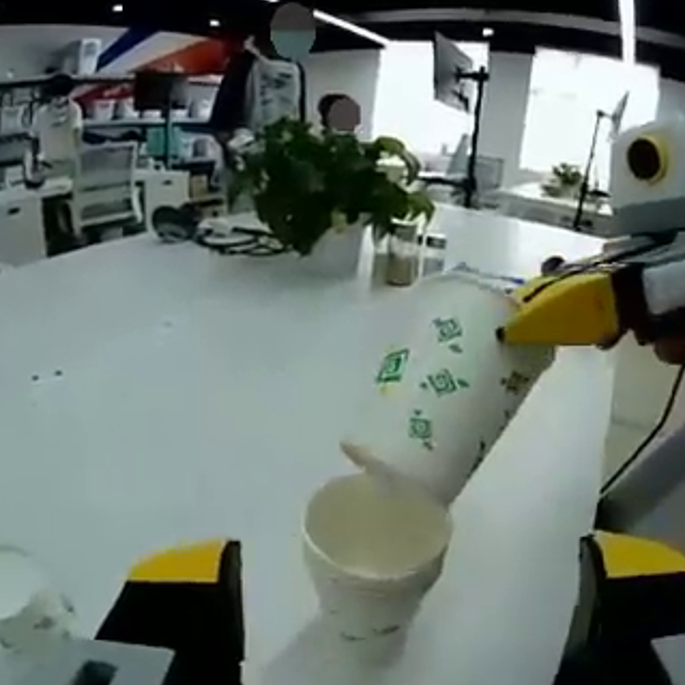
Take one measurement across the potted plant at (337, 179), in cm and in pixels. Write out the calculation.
True span ≈ 24.7 cm
Opposite edges: (284, 243), (369, 143)
Span in the image = √((369 - 284)² + (243 - 143)²) = 131 px
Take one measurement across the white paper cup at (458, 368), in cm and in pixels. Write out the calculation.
True span ≈ 8.3 cm
Opposite edges: (397, 477), (502, 292)
Span in the image = √((502 - 397)² + (477 - 292)²) = 213 px
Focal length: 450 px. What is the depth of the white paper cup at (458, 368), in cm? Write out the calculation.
Depth = focal length · true span / span in the image = 450 · 8.3 / 213 = 17.5 cm
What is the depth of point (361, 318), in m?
0.703
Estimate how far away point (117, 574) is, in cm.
23.6
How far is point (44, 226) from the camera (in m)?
2.060
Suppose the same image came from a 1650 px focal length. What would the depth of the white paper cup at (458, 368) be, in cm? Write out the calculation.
Depth = focal length · true span / span in the image = 1650 · 8.3 / 213 = 64.3 cm
